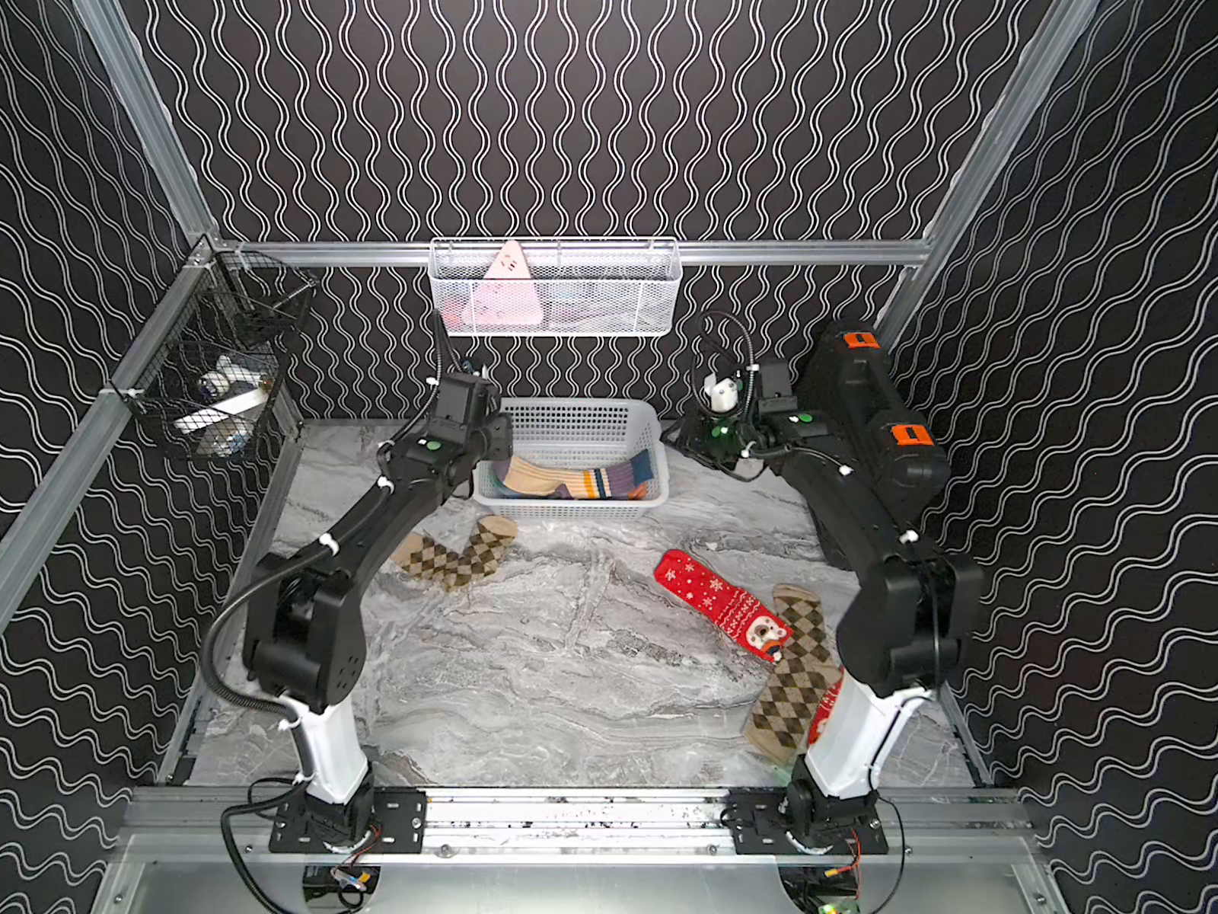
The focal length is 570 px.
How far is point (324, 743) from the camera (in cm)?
56.6
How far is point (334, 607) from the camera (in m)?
0.472
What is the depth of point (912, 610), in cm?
49.3
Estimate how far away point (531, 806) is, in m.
0.785
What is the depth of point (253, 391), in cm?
78.5
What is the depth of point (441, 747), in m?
0.823
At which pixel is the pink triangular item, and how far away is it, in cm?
(508, 295), 87.8 cm
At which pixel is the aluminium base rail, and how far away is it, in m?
(489, 821), 0.772 m
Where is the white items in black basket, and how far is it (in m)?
(225, 420), 0.744 m
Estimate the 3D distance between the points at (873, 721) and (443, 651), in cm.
59.8
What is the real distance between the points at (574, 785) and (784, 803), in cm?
28.5
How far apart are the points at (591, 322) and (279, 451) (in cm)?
74.7
